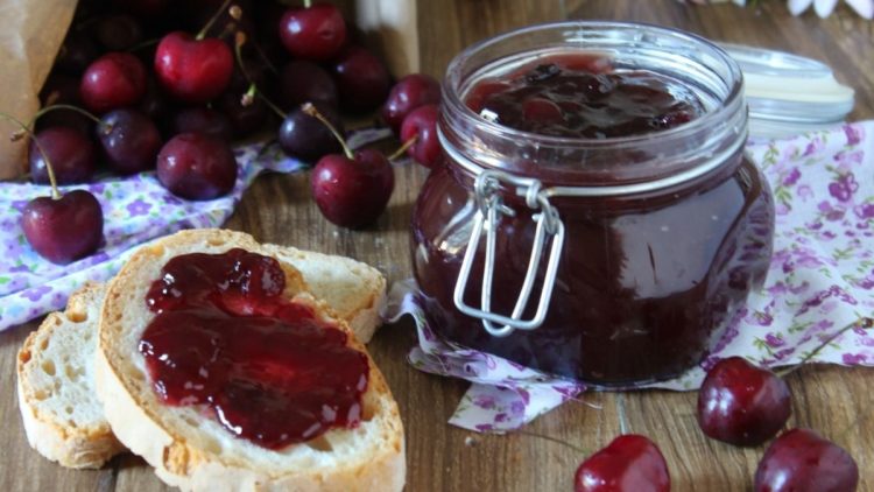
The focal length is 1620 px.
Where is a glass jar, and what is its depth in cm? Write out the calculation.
Position in the image: (593, 217)
Edge pixels: (422, 290), (744, 154)
Span in the image = √((744 - 422)² + (290 - 154)²) = 350 px
Actual span ≈ 9.4 cm
Distance from the camera = focal length · actual span / span in the image = 1620 · 9.4 / 350 = 43.5 cm
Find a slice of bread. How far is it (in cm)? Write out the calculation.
Position in the image: (77, 346)
Edge pixels: (21, 406), (374, 269)
Span in the image = √((374 - 21)² + (406 - 269)²) = 379 px
Actual span ≈ 10.6 cm
Distance from the camera = focal length · actual span / span in the image = 1620 · 10.6 / 379 = 45.3 cm
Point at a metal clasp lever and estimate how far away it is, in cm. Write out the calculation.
Position in the image: (540, 239)
Edge pixels: (505, 336), (514, 176)
Span in the image = √((514 - 505)² + (336 - 176)²) = 160 px
Actual span ≈ 4.2 cm
Distance from the camera = focal length · actual span / span in the image = 1620 · 4.2 / 160 = 42.5 cm
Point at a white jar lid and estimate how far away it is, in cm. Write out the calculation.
Position in the image: (789, 92)
Edge pixels: (720, 46), (846, 116)
Span in the image = √((846 - 720)² + (116 - 46)²) = 144 px
Actual span ≈ 5.2 cm
Distance from the camera = focal length · actual span / span in the image = 1620 · 5.2 / 144 = 58.5 cm
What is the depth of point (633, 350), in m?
0.444
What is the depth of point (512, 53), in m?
0.482
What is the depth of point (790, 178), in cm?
54.5
